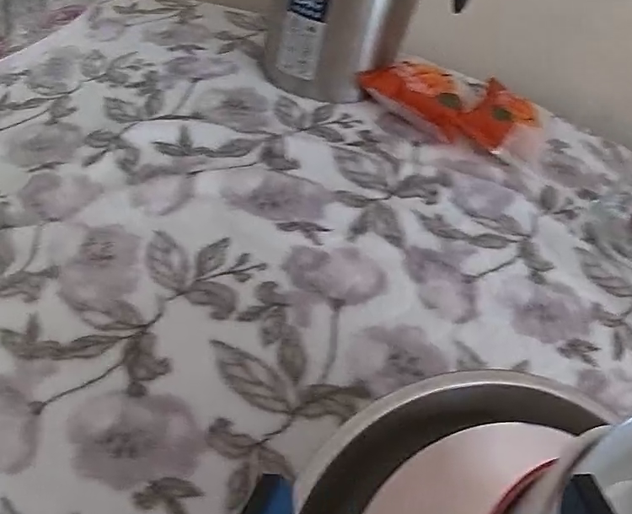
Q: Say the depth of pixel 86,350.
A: Roughly 28.4 centimeters from the viewpoint.
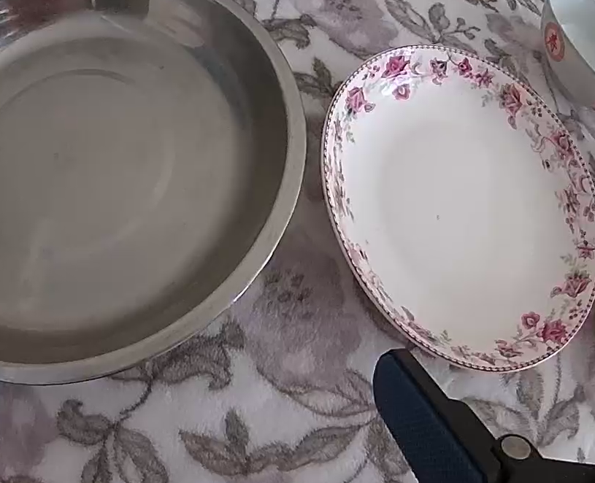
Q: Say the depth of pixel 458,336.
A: Roughly 20.4 centimeters from the viewpoint.
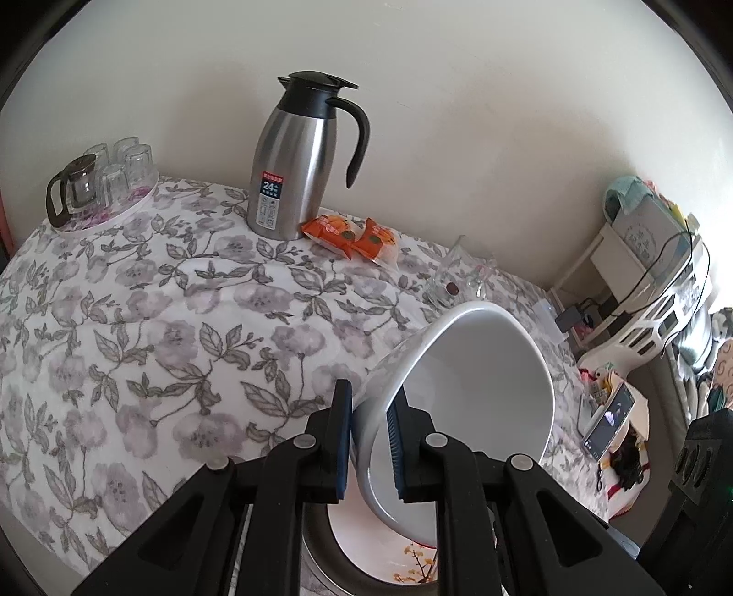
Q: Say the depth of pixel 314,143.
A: Roughly 34.3 centimeters from the viewpoint.
